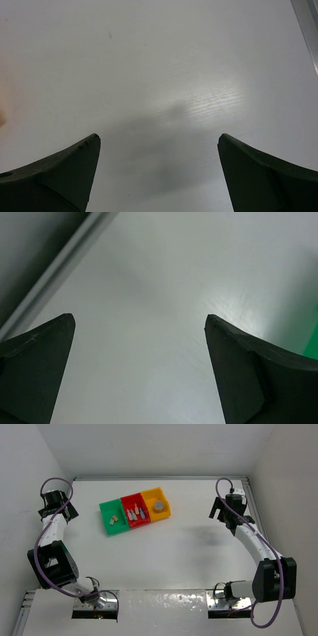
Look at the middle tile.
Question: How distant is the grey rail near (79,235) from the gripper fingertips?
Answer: 19.0 cm from the fingertips.

